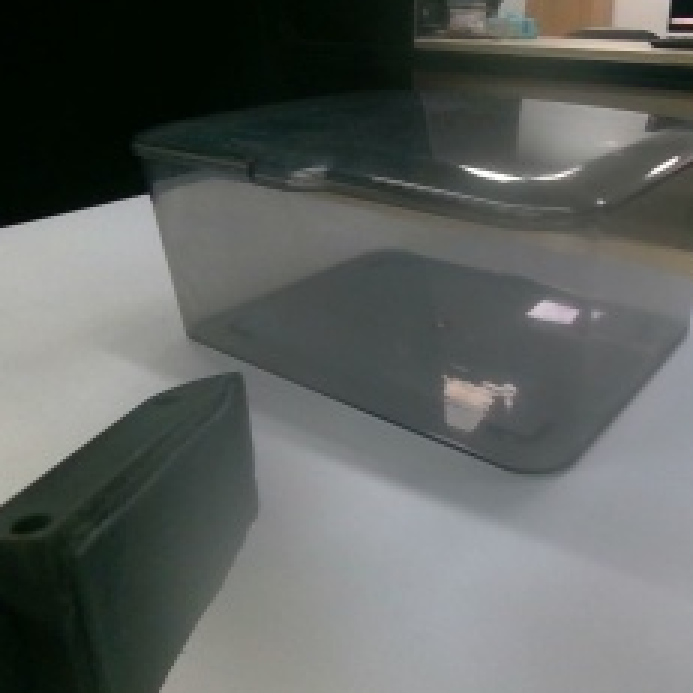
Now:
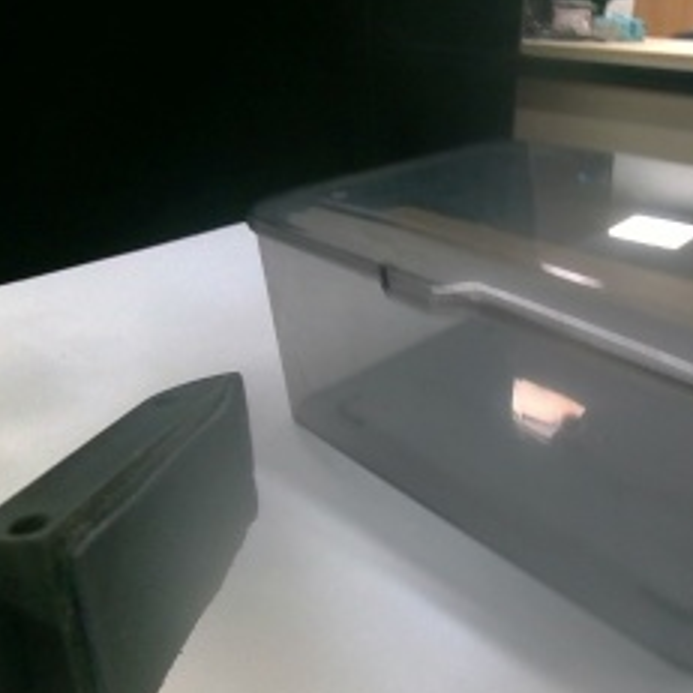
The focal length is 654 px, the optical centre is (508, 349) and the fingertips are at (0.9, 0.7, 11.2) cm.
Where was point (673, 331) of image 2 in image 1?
[485, 183]
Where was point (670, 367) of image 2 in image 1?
[473, 202]
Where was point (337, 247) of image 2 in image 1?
[209, 152]
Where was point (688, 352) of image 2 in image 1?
[492, 193]
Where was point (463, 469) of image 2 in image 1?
[339, 349]
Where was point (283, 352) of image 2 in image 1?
[176, 273]
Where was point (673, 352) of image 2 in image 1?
[481, 195]
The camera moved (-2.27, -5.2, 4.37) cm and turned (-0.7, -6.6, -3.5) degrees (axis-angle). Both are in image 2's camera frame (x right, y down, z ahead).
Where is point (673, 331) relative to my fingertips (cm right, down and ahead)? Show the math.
In image 1: (485, 183)
Lens distortion: small
Without the rotation = (485, 183) rotated by (0.7, 6.6, 3.5) degrees = (571, 175)
Disparity in y = 175 - 331 = -156 px
Pixels from centre = 175 - 349 = -174 px
Depth = (focal length · move down - pixels from centre · move ahead) / disparity = (654 · (-5.2) - (-174) · 4.37) / (-156) = (-3400.8 - (-760.38)) / (-156) = -2640.42 / (-156) = 16.9 cm
Right of the camera = (x - centre x) · depth / focal length = (673 - 508) · 16.9 / 654 = 4.3 cm
Down from the camera = (y - centre y) · depth / focal length = (331 - 349) · 16.9 / 654 = -0.5 cm
From the fingertips = (right, down, depth) - fingertips = (4.3, -0.5, 16.9) - (0.9, 0.7, 11.2) = (3.4, -1.2, 5.7) cm
Between the fingers? no
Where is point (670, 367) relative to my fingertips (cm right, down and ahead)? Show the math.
In image 1: (473, 202)
Lens distortion: small
Without the rotation = (473, 202) rotated by (0.7, 6.6, 3.5) degrees = (558, 194)
Disparity in y = 194 - 367 = -173 px
Pixels from centre = 194 - 349 = -155 px
Depth = (focal length · move down - pixels from centre · move ahead) / disparity = (654 · (-5.2) - (-155) · 4.37) / (-173) = (-3400.8 - (-677.35)) / (-173) = -2723.45 / (-173) = 15.7 cm
Right of the camera = (x - centre x) · depth / focal length = (670 - 508) · 15.7 / 654 = 3.9 cm
Down from the camera = (y - centre y) · depth / focal length = (367 - 349) · 15.7 / 654 = 0.4 cm
From the fingertips = (right, down, depth) - fingertips = (3.9, 0.4, 15.7) - (0.9, 0.7, 11.2) = (3.0, -0.3, 4.5) cm
Between the fingers? no
